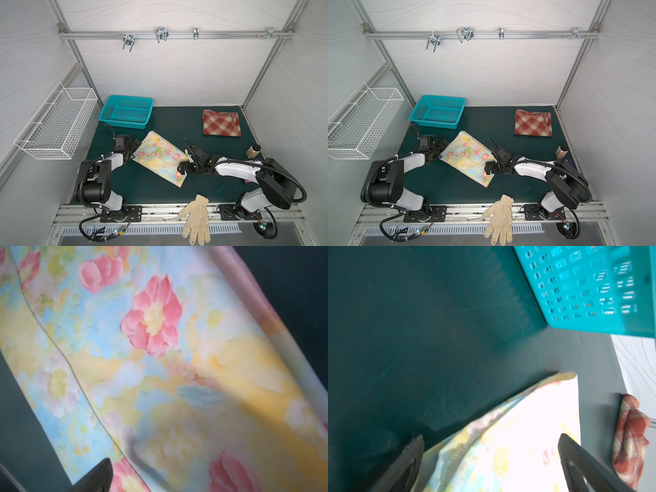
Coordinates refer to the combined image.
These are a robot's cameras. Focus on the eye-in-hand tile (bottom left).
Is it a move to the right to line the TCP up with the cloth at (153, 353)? no
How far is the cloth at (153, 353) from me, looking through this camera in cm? It's roughly 9 centimeters from the lens.
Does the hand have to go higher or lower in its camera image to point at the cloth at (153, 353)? The answer is up.
